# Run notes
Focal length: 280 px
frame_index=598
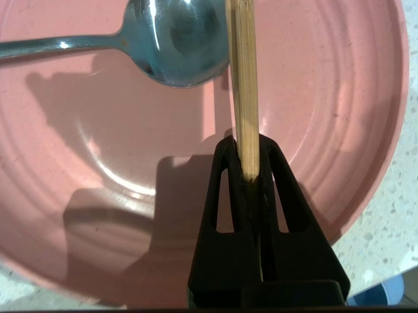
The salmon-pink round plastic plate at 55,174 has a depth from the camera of 13.0 cm.
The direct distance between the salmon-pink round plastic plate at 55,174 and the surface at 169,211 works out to 5.4 cm.
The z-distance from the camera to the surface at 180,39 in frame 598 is 12.2 cm.
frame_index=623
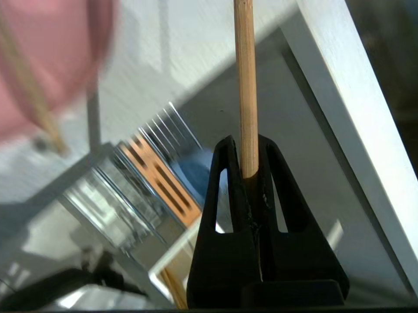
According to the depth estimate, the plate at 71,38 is 20.2 cm from the camera.
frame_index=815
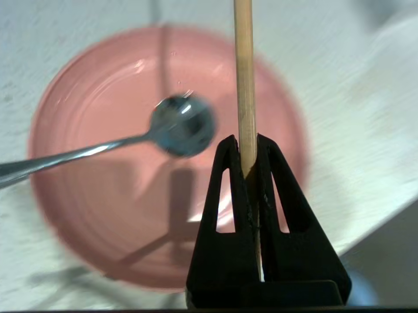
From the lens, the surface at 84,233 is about 19.1 cm away.
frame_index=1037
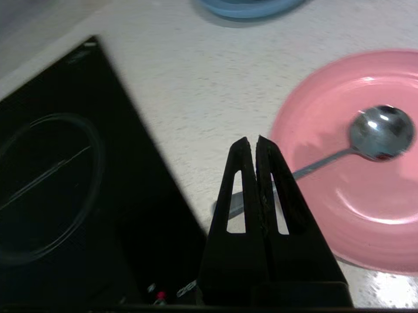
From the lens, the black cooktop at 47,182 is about 34.2 cm away.
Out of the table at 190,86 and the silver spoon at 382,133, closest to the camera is the silver spoon.
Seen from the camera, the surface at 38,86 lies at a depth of 43.0 cm.
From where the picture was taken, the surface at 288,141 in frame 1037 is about 24.9 cm away.
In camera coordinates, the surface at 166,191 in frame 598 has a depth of 13.5 cm.
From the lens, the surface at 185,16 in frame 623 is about 25.6 cm away.
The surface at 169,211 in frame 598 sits 13.5 cm from the camera.
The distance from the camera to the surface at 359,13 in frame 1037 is 28.3 cm.
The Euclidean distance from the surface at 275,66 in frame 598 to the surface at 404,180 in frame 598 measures 9.1 cm.
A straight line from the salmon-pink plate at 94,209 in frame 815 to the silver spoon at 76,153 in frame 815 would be 4.1 cm long.
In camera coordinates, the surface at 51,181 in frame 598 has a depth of 12.9 cm.
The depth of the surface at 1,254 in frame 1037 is 32.3 cm.
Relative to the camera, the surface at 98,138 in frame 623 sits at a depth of 21.0 cm.
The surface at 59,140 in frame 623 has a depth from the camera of 19.7 cm.
